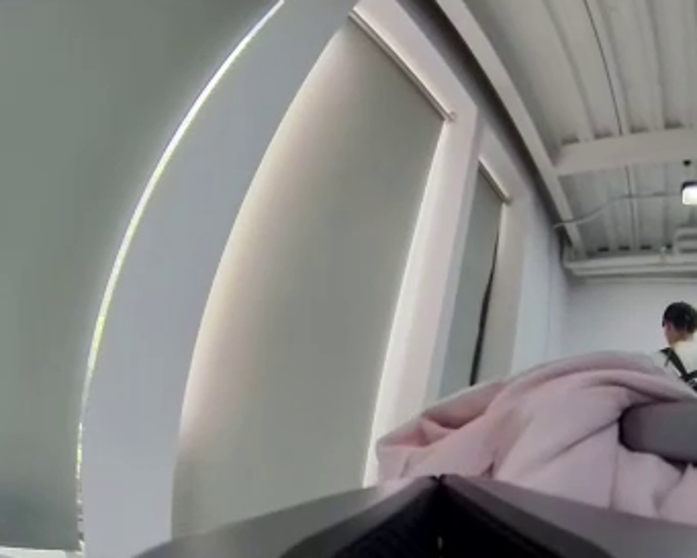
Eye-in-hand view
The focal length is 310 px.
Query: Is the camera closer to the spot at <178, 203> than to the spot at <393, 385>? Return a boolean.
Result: True
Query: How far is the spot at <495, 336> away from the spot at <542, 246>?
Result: About 89.9 cm
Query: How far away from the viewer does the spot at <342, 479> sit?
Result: About 103.6 cm
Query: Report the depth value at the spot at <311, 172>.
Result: About 105.9 cm
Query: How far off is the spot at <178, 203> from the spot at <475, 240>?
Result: About 158.7 cm
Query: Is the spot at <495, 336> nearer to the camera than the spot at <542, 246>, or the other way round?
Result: The spot at <495, 336>
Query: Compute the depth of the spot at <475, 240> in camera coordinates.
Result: About 178.2 cm
